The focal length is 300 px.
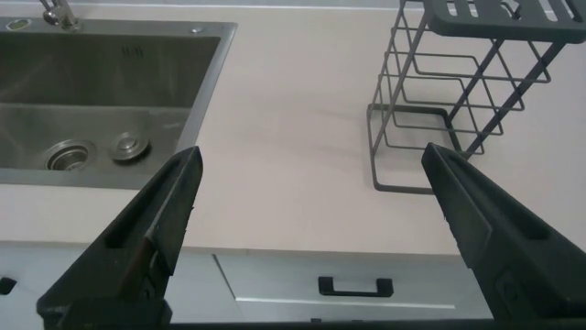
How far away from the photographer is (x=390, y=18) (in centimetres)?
65.9

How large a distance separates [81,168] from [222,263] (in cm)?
43.8

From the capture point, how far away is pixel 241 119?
1.396ft

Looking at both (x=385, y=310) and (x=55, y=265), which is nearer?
(x=55, y=265)

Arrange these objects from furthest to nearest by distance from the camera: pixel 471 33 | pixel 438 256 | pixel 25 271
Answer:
pixel 25 271, pixel 438 256, pixel 471 33

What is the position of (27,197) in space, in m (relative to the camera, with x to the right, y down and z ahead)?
(-0.303, 0.033, 0.336)

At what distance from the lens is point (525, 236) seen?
7.9 centimetres

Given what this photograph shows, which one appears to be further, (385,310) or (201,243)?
(385,310)

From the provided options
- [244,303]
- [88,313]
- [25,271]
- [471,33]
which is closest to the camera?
[88,313]

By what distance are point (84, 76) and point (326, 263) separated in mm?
660

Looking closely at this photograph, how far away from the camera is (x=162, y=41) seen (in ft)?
1.946

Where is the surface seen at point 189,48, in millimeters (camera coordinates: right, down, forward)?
(-206, -241, 597)

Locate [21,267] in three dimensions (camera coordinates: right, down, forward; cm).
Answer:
(-35.6, 13.0, 38.7)

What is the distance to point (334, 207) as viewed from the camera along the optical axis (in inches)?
13.11

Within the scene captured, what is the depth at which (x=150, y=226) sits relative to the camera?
0.083m

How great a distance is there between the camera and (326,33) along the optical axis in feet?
1.999

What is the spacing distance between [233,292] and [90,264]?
1.411 ft

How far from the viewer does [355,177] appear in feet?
1.186

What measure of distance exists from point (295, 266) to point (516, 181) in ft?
0.964

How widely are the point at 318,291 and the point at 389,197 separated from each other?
0.648ft

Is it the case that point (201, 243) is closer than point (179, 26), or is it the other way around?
point (201, 243)

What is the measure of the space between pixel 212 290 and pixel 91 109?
0.530 meters

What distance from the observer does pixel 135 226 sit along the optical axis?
0.084 meters
